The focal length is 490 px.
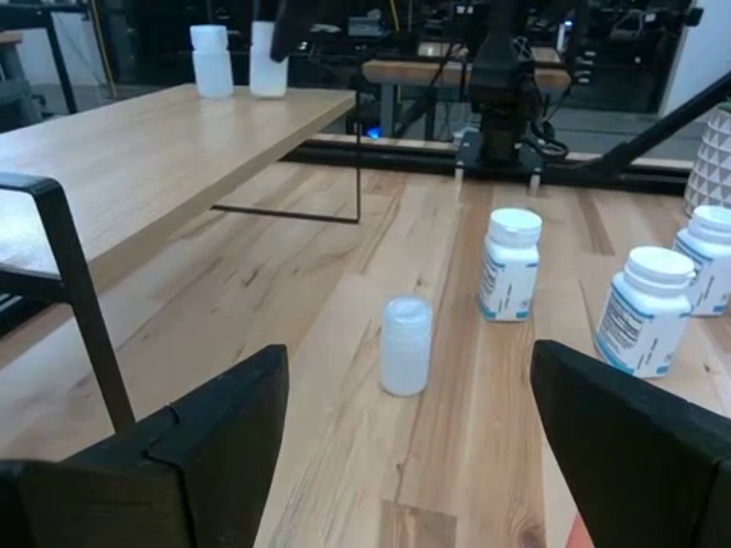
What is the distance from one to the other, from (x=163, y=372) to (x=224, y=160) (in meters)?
0.161

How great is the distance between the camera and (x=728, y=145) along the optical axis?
1.790 ft

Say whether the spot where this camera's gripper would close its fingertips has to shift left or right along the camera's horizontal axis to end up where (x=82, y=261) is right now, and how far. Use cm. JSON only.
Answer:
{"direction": "left", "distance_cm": 11.0}

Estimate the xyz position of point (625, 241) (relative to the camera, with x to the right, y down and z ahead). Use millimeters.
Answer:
(289, -36, 549)

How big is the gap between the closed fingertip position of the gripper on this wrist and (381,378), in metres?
0.234

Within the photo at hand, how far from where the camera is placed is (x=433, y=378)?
13.73 inches

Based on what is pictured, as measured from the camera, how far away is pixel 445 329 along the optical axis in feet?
1.311

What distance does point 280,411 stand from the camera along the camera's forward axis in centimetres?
9.8

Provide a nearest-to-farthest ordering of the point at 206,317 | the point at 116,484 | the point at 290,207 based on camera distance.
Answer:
the point at 116,484, the point at 206,317, the point at 290,207

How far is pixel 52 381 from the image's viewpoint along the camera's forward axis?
341 mm

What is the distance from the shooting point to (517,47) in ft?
2.088

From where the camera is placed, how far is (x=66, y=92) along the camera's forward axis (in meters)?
3.863

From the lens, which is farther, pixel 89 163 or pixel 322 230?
pixel 322 230

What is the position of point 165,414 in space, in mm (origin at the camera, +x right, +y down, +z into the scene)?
(-29, 21, 72)

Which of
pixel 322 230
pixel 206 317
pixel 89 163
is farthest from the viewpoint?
pixel 322 230

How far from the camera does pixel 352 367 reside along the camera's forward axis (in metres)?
0.358

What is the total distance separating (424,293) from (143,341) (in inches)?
9.40

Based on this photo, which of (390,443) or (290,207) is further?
(290,207)

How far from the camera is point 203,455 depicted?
64 mm

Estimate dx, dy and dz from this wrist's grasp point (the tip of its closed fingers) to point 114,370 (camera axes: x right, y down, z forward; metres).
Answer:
(-0.110, 0.018, 0.086)

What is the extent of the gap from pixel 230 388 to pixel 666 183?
75.8 centimetres

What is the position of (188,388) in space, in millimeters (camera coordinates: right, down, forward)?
(-122, 79, 337)

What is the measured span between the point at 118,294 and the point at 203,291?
0.076 metres

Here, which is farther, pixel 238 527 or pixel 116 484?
pixel 238 527

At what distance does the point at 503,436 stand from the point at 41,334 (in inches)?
14.13

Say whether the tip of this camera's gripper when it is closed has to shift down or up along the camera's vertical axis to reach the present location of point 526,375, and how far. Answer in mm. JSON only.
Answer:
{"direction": "down", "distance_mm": 52}
